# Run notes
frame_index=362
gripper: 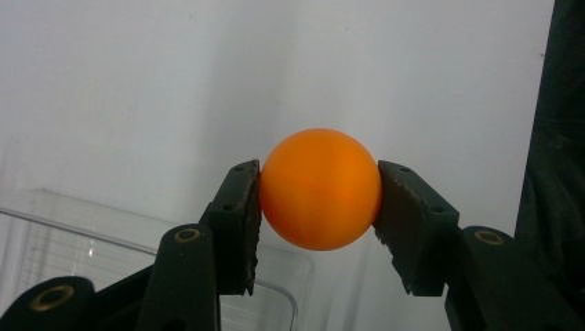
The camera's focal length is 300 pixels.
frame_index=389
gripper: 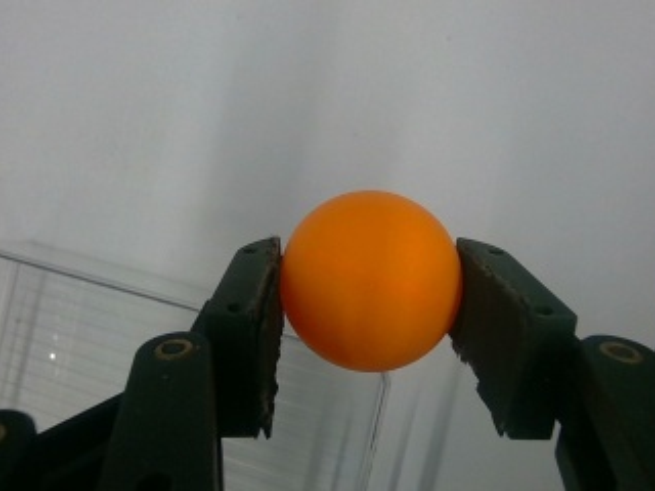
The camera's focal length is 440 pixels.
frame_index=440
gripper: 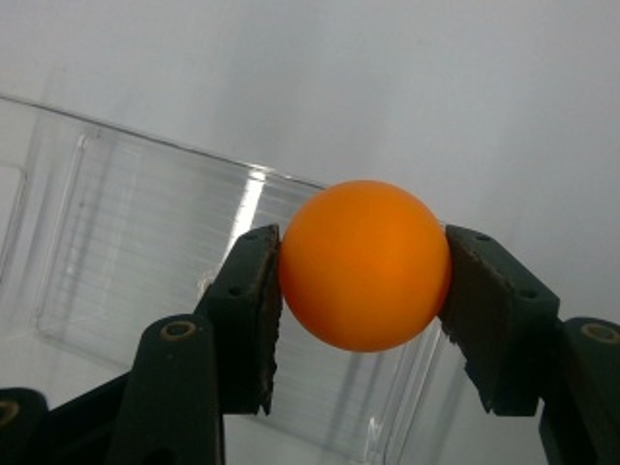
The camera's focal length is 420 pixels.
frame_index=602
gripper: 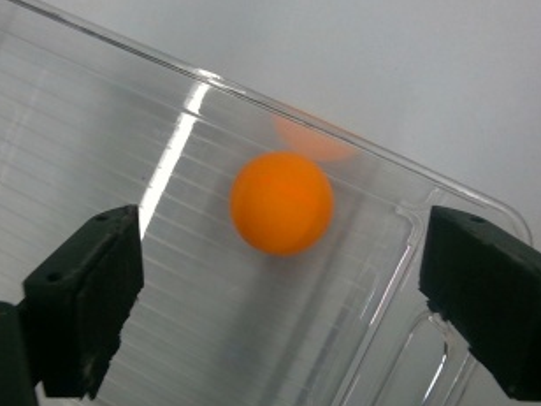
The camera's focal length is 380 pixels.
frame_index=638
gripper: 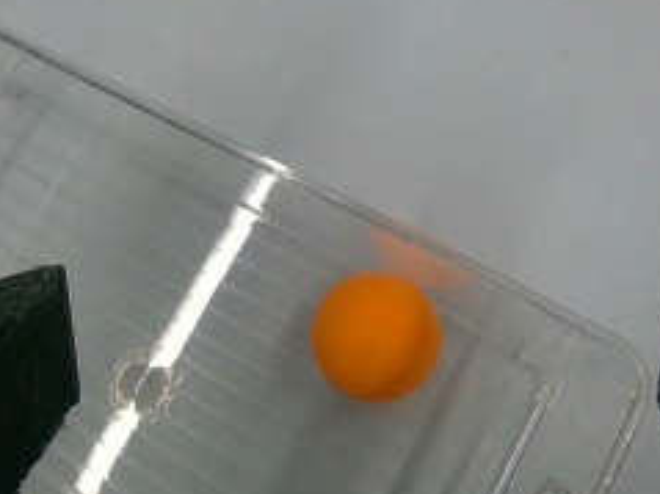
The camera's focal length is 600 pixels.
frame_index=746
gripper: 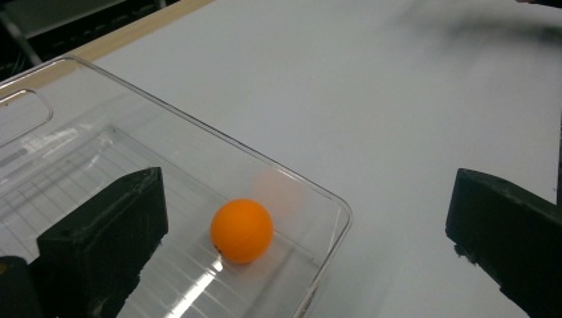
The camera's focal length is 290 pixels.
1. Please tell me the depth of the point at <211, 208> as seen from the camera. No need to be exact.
The camera depth at the point at <211, 208> is 22cm.
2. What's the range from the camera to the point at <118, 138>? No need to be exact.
From the lens, the point at <118, 138> is about 27cm away.
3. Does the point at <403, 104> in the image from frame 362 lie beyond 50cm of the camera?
No
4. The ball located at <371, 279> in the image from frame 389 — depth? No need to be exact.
The distance between the lens and the ball located at <371, 279> in the image from frame 389 is 7cm.
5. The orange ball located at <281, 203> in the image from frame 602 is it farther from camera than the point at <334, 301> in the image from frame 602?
No
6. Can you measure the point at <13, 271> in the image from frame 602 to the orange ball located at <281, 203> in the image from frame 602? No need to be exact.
The distance separating the point at <13, 271> in the image from frame 602 and the orange ball located at <281, 203> in the image from frame 602 is roughly 15cm.
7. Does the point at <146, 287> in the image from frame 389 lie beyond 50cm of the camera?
No
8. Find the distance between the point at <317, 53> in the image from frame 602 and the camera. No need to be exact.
Along the camera's viewing axis, the point at <317, 53> in the image from frame 602 is 17cm out.
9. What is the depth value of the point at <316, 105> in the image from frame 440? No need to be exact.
The point at <316, 105> in the image from frame 440 has a depth from the camera of 26cm.
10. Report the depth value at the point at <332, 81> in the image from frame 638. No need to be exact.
The point at <332, 81> in the image from frame 638 appears at a camera distance of 23cm.
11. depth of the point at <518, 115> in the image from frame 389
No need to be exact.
The point at <518, 115> in the image from frame 389 sits 23cm from the camera.
